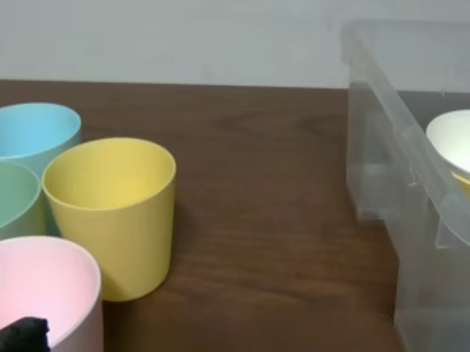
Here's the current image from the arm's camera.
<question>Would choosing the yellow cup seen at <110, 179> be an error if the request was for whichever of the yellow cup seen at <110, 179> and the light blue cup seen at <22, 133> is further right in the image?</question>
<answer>no</answer>
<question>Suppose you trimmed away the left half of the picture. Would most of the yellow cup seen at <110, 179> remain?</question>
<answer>no</answer>
